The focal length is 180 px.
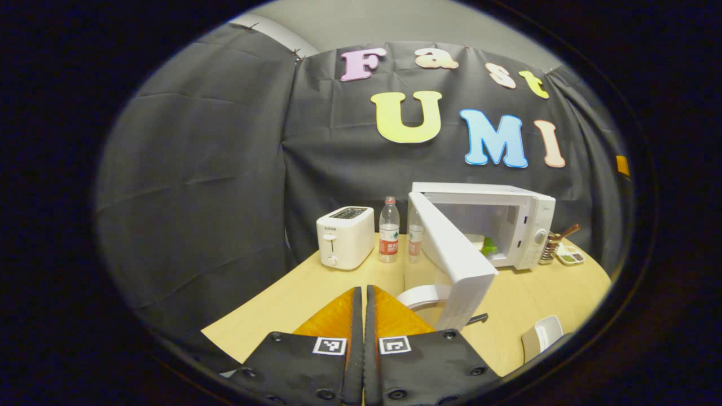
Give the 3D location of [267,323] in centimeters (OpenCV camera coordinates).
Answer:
(-20.9, 29.8, 28.0)

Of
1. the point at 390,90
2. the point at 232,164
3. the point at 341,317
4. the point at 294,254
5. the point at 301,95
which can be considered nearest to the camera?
the point at 341,317

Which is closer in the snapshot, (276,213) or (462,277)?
(462,277)

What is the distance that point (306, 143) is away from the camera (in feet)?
2.791

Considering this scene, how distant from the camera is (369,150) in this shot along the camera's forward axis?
0.799 m

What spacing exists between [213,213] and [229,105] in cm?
55.1

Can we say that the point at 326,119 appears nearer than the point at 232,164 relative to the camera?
No

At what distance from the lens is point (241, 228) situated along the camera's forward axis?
2.166 ft

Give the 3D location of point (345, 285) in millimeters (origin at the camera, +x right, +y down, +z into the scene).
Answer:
(-44, 251, 456)

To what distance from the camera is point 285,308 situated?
345mm

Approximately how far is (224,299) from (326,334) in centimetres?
82.0

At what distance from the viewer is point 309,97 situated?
82.7cm

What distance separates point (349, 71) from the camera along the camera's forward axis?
79.4cm

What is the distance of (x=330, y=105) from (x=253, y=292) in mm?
1152

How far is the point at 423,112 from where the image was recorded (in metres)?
0.709

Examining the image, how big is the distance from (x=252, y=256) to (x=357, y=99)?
1.021 m

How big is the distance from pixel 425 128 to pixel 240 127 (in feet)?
2.800

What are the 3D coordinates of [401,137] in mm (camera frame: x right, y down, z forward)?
(186, -353, 755)

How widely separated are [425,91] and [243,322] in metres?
1.200

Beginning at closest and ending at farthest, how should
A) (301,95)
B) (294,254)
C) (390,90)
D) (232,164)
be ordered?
(232,164)
(390,90)
(301,95)
(294,254)

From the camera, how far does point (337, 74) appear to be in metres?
0.804

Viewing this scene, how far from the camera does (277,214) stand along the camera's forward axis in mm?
855

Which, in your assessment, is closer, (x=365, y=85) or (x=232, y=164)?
(x=232, y=164)
